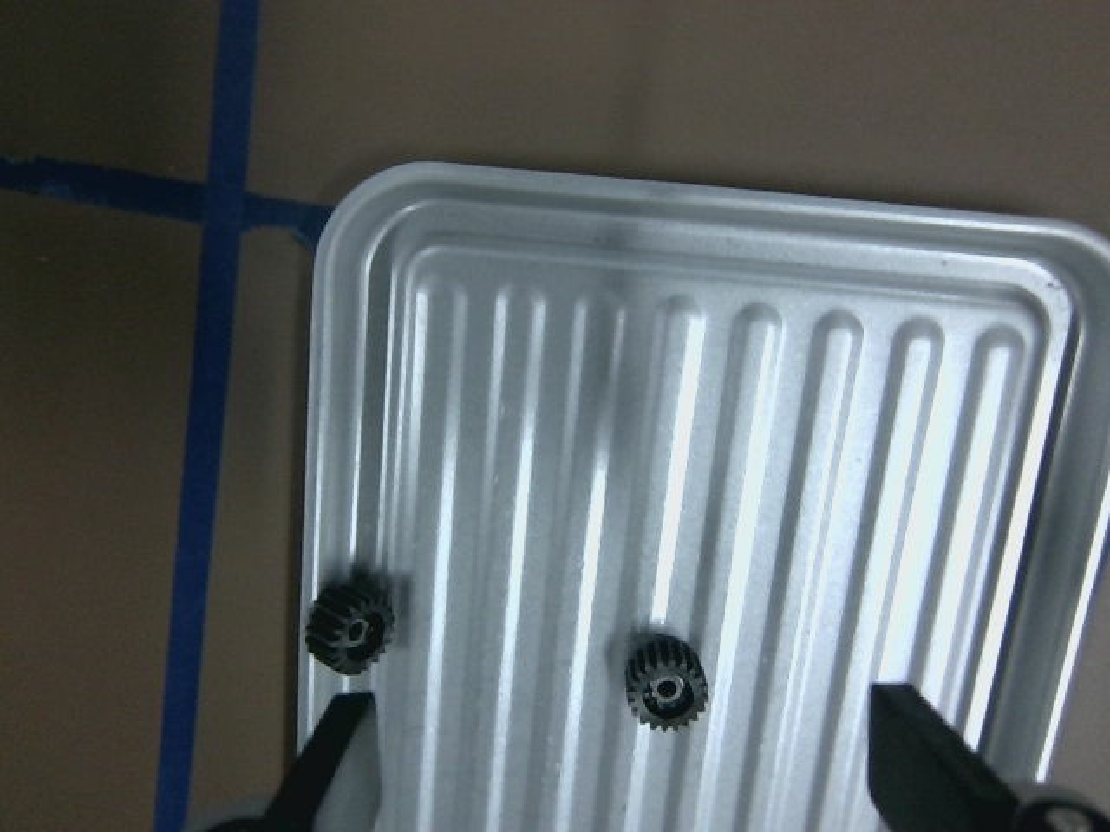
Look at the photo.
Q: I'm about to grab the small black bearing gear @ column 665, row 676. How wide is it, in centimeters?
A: 2.1 cm, roughly.
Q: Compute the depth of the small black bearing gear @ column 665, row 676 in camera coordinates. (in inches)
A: Depth: 8.5 in.
